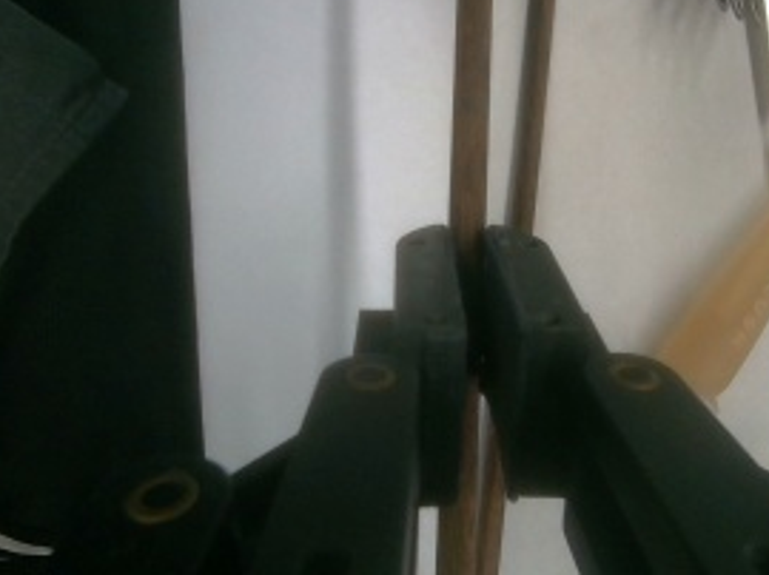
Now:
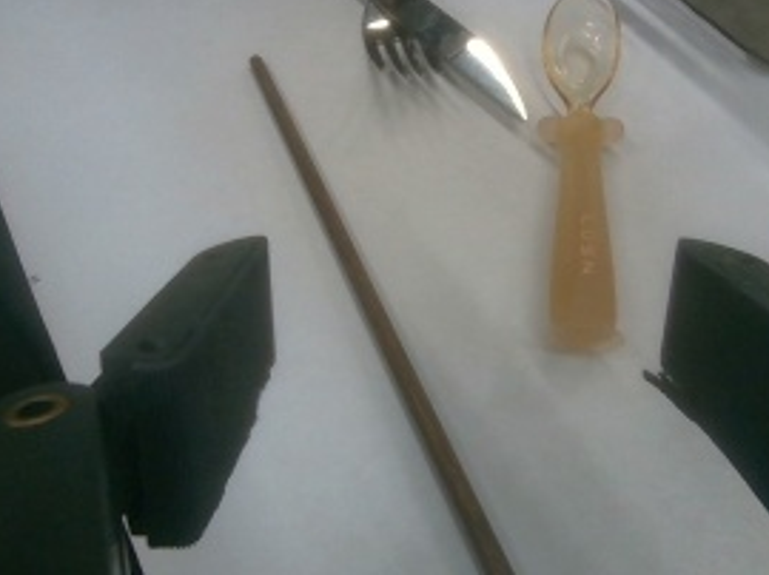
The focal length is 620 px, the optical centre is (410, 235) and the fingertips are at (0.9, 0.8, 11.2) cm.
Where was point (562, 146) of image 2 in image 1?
out of view
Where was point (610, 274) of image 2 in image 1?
[748, 352]
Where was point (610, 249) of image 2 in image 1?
[765, 326]
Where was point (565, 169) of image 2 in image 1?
out of view
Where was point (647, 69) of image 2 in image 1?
out of view
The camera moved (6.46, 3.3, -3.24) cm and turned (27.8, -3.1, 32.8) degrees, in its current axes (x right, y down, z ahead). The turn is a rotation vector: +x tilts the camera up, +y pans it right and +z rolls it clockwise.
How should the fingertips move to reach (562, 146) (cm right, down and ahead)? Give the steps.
Match in image 1: out of view, so can't triangulate
Estimated depth ≈ 19.9 cm
Right of the camera = (x − centre x) × depth ÷ focal length = (562 − 410) × 19.9 ÷ 620 = 4.9 cm
Down from the camera = (y − centre y) × depth ÷ focal length = (146 − 235) × 19.9 ÷ 620 = -2.9 cm
From the fingertips = (right, down, depth) − fingertips = (4.9, -2.9, 19.9) − (0.9, 0.8, 11.2) = (4.0, -3.7, 8.7) cm
Would closing now pinch that exact spot? no
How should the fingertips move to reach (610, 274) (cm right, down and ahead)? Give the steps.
Match in image 1: (748, 352)
Lens distortion: small
With the camera's turn undone = (748, 352) rotated by (-27.8, 3.1, -32.8) degrees = (950, 436)
Disparity in x = 950 − 610 = 340 px
Pixels from centre = 950 − 410 = 540 px
Depth = (focal length × move right − pixels from centre × move ahead) ÷ disparity = (620 × 6.46 − 540 × (-3.24)) ÷ 340 = (4005.2 − (-1749.6)) ÷ 340 = 5754.8 ÷ 340 = 16.9 cm
Right of the camera = (x − centre x) × depth ÷ focal length = (610 − 410) × 16.9 ÷ 620 = 5.5 cm
Down from the camera = (y − centre y) × depth ÷ focal length = (274 − 235) × 16.9 ÷ 620 = 1.1 cm
From the fingertips = (right, down, depth) − fingertips = (5.5, 1.1, 16.9) − (0.9, 0.8, 11.2) = (4.6, 0.3, 5.7) cm
Would closing now pinch that exact spot? no
